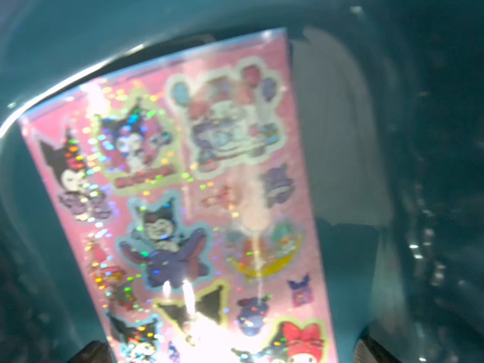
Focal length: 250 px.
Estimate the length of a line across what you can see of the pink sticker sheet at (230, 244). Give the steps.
Actual size ≈ 8.3 cm
Opposite edges: (81, 269), (315, 231)
Apparent size = √((315 - 81)² + (269 - 231)²) = 237 px
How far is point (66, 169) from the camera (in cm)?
8.1
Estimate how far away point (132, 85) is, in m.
0.072
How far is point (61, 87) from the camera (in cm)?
7.4
